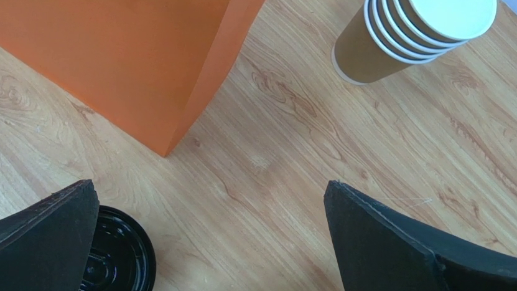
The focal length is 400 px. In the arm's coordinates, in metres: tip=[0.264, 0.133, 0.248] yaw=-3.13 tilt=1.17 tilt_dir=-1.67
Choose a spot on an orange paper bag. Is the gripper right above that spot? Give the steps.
Orange paper bag: pixel (117, 2)
Where the gripper would land: (153, 232)
Offset right in the image ~ -0.039 m
Offset up in the image ~ 0.084 m
Image right, in the arm's axes = (cos(yaw), sin(yaw)) = (cos(-3.13), sin(-3.13)) = (-1.000, -0.012)
Image up, in the arm's axes = (-sin(yaw), cos(yaw)) = (0.012, -1.000)
Move = offset right * image right + offset up * image up = -0.039 * (-1.000, -0.012) + 0.084 * (0.012, -1.000) = (0.040, -0.084) m
Goal = tip + move = (0.264, 0.133) + (0.040, -0.084) = (0.304, 0.049) m
Distance to move = sqrt(0.040**2 + (-0.084)**2) = 0.093 m
Lined up (within 0.02 m)? 0.093 >= 0.02, so no
